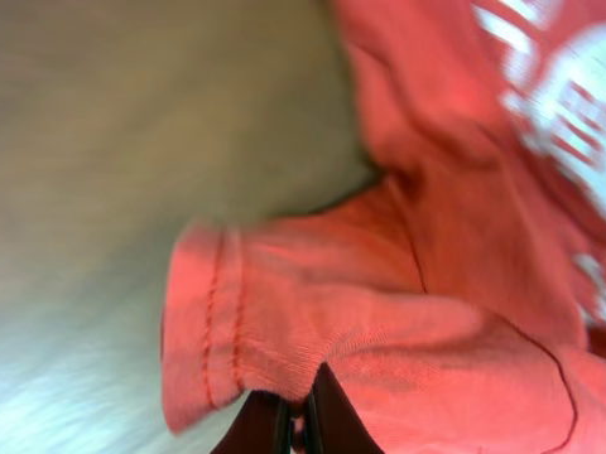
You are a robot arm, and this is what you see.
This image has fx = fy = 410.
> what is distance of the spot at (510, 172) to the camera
about 206 mm
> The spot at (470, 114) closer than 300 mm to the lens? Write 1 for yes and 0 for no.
1
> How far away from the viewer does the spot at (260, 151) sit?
about 225 mm
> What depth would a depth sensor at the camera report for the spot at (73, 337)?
about 224 mm
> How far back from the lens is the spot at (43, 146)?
about 230 mm
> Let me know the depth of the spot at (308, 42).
about 227 mm
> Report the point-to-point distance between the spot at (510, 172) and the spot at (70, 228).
about 238 mm
